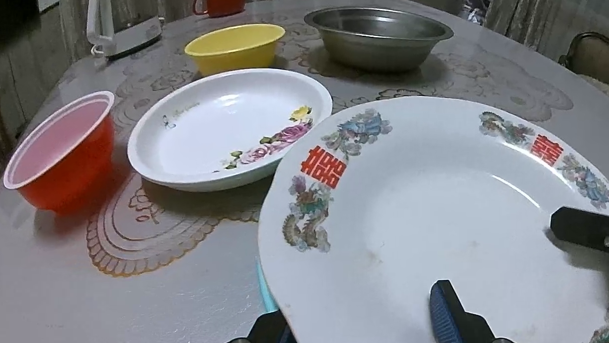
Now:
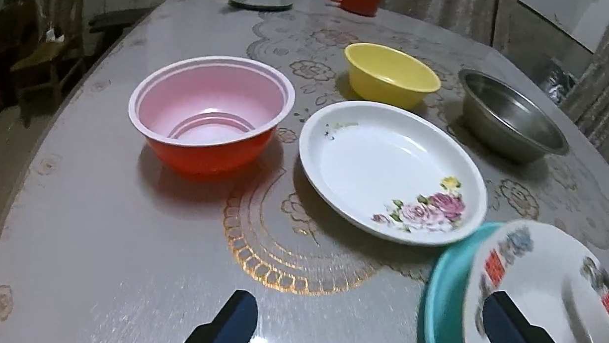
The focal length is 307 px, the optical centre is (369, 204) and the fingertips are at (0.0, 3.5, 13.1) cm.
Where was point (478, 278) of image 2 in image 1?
[288, 183]
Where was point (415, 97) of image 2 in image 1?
[263, 55]
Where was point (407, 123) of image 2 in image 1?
[247, 79]
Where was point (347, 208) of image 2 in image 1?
[175, 178]
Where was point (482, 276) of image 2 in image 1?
[297, 179]
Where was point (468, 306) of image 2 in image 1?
[264, 217]
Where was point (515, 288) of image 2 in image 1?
[368, 177]
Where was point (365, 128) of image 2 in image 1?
[207, 103]
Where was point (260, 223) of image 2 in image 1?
[111, 225]
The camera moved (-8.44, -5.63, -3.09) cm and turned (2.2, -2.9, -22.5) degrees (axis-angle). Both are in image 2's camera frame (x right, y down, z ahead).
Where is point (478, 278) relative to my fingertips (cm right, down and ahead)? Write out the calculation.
Match in image 1: (288, 183)
Lens distortion: small
Corrected for the turn = (288, 183) rotated by (-2.2, 2.9, 22.5) degrees = (316, 169)
Shift in x = 316 - 478 = -162 px
Pixels from centre = 316 - 369 = -53 px
Depth = (focal length × move right - pixels from centre × move ahead) / shift = (307 × (-8.44) - (-53) × (-3.09)) / (-162) = (-2591.08 - 163.77) / (-162) = -2754.85 / (-162) = 17.0 cm
Right of the camera ≈ 6.5 cm
Down from the camera ≈ 4.4 cm
Offset = (right, down, depth) - fingertips = (6.5, 4.4, 17.0) - (0.0, 3.5, 13.1) = (6.5, 0.9, 3.9) cm
Would closing now pinch that exact spot? no
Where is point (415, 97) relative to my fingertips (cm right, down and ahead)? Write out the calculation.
Match in image 1: (263, 55)
Lens distortion: too large to triangulate
Depth by eye ≈ 31.1 cm
Right of the camera ≈ 5.0 cm
Down from the camera ≈ -11.4 cm
Offset = (right, down, depth) - fingertips = (5.0, -11.4, 31.1) - (0.0, 3.5, 13.1) = (5.0, -14.9, 18.0) cm
Would closing now pinch that exact spot? no
